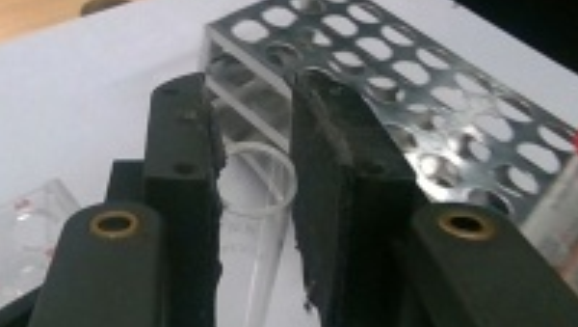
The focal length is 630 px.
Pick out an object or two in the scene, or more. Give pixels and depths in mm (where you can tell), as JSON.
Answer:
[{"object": "metal rack", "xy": [426, 82], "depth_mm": 324}, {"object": "clear uncapped tube", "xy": [238, 279]}]

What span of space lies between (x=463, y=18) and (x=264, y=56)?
0.900ft

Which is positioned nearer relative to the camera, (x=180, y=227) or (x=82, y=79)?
(x=180, y=227)

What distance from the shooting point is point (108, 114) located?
0.359 m

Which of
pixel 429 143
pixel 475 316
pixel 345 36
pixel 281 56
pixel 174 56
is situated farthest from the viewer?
pixel 174 56

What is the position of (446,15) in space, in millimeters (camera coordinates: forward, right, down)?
(527, 125, -120)

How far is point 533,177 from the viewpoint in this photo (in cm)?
29.2

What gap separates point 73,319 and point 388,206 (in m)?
0.042

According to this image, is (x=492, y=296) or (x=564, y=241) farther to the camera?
(x=564, y=241)

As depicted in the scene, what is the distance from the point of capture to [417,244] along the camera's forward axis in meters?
0.076

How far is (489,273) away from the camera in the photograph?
0.070 m

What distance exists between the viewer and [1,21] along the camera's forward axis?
1.389 ft

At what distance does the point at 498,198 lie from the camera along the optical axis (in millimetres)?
279

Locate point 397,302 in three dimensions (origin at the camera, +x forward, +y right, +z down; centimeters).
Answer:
(8.6, 1.3, 1.8)

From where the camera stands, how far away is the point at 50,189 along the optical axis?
0.224 m

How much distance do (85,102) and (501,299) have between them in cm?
33.0

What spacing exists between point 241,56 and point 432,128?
3.78 inches

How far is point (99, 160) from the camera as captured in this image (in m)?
0.334
